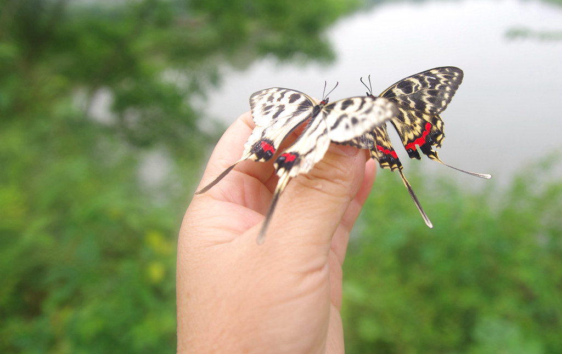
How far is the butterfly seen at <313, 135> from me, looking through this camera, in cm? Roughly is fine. approx. 14 cm
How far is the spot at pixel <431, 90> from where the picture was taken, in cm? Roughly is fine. approx. 16 cm
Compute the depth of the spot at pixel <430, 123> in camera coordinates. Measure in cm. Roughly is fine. approx. 16 cm
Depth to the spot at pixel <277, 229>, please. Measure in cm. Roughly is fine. approx. 13 cm
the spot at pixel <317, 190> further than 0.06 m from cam yes
